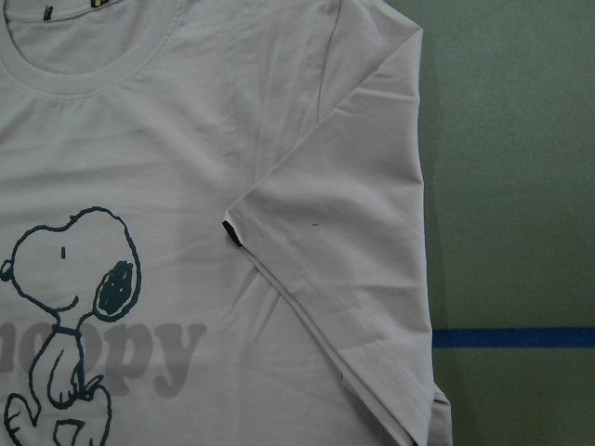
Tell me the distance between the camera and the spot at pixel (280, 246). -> ~10.3 inches.
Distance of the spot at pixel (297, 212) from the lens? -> ~10.3 inches.
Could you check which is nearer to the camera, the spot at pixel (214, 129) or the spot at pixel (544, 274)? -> The spot at pixel (544, 274).
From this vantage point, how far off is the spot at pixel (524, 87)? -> ~9.3 inches.
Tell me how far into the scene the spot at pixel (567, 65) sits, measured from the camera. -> ~9.1 inches.
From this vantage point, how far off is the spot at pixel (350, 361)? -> ~9.2 inches.
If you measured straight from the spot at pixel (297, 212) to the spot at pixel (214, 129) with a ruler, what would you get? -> ~3.2 inches.
